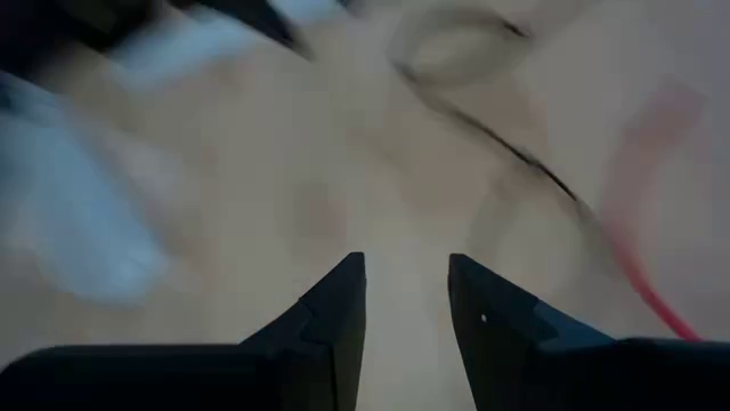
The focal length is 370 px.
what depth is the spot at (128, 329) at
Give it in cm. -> I'd estimate 28.8cm.
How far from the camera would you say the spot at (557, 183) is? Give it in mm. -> It's roughly 197mm from the lens.
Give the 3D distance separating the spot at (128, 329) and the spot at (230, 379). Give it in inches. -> It's about 12.5in.
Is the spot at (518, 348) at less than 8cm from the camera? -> yes
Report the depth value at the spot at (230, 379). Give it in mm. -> 36mm, roughly.
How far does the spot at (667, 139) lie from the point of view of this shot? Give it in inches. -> Somewhere near 7.2in.
